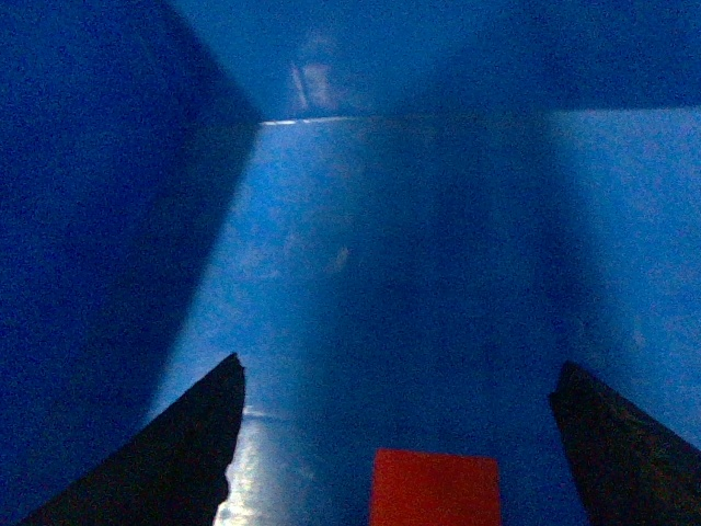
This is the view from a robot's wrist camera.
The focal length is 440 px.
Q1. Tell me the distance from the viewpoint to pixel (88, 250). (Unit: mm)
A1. I'd say 220mm.

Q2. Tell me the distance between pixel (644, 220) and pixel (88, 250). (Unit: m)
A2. Around 0.278m, point to point.

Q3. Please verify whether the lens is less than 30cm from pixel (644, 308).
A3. Yes.

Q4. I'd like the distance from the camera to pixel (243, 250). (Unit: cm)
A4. Around 23.9cm.

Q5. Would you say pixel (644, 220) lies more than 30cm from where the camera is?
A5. No.

